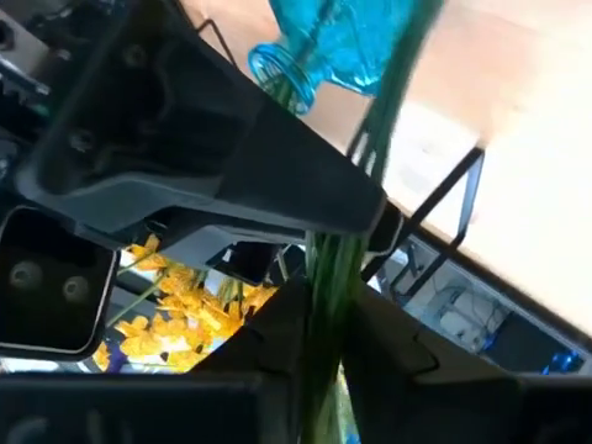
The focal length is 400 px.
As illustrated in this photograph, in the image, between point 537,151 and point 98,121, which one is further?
point 537,151

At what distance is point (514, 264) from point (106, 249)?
1.563 ft

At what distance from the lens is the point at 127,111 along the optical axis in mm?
99

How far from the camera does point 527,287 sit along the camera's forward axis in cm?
50.8

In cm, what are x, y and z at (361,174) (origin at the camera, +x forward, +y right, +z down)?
(8.4, 1.4, -1.0)

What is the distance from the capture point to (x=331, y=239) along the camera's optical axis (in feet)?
0.291

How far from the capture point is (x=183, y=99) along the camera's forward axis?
0.327 feet

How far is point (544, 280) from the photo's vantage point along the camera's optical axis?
0.463 meters

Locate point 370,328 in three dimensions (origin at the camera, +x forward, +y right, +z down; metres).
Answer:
(0.077, 0.014, 0.020)

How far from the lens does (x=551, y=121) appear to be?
0.279 meters

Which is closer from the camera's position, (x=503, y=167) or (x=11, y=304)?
(x=11, y=304)

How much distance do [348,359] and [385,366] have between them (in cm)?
2.4

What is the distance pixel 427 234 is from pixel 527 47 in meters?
0.371

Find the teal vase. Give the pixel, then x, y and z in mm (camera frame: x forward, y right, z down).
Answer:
(338, 49), at (220, 23, -94)

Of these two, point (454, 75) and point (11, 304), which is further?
point (454, 75)

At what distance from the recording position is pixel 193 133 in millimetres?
96

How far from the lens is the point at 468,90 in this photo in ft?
1.030

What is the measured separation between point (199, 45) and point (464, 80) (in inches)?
10.55
